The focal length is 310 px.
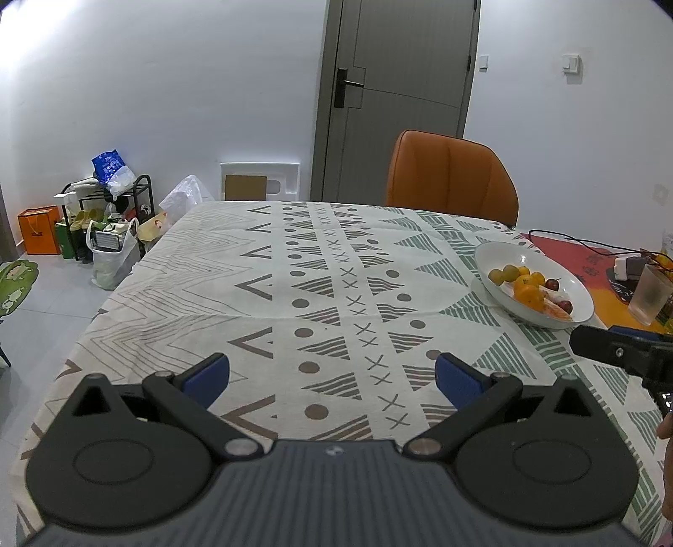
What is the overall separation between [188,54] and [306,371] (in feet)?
6.070

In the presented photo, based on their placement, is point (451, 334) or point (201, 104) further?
point (201, 104)

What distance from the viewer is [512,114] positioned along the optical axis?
3.924ft

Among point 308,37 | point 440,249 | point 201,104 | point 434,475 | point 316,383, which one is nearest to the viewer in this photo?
point 434,475

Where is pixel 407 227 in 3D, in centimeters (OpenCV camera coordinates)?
(13.4, -9.8, 55.7)

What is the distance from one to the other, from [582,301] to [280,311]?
1.426 feet

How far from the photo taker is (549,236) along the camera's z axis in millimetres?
683

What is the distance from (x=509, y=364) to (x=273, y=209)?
475 millimetres

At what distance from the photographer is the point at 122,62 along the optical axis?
1.183 meters

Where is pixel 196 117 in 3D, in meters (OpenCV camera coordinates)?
(-0.787, -0.936, 1.486)

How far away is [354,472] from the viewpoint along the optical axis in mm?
52

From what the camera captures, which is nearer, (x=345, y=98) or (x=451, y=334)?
(x=451, y=334)

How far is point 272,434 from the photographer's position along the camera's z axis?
211 millimetres

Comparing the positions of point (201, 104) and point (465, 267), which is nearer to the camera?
point (465, 267)

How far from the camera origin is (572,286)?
0.397 metres

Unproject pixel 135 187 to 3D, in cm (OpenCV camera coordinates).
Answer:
(-113.4, -53.6, 146.6)

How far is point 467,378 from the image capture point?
105 millimetres

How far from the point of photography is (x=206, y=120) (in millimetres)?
1510

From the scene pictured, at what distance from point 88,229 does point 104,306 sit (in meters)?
1.562

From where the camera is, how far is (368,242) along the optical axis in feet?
1.607

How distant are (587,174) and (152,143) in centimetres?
218.1

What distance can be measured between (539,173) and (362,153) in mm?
1000

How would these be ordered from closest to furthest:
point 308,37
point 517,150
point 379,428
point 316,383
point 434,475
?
point 434,475
point 379,428
point 316,383
point 517,150
point 308,37
